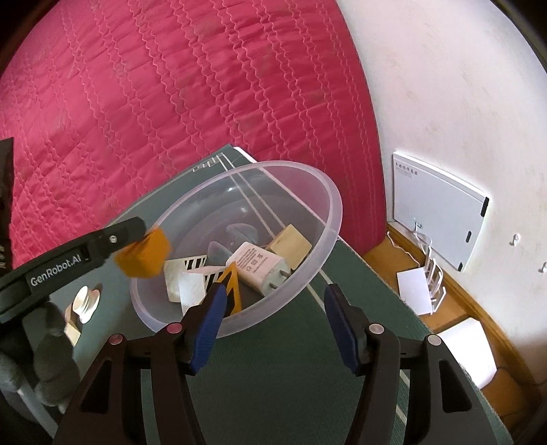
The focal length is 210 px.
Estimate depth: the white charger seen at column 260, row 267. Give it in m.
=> 0.150
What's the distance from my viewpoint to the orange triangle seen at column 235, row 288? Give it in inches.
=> 5.2
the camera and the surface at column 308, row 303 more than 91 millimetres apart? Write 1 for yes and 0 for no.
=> 1
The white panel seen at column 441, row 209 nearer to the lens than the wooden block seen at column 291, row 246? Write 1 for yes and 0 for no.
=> 0
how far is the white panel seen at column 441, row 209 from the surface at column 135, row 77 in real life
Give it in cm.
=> 97.7
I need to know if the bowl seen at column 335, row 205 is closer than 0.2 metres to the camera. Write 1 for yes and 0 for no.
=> 1
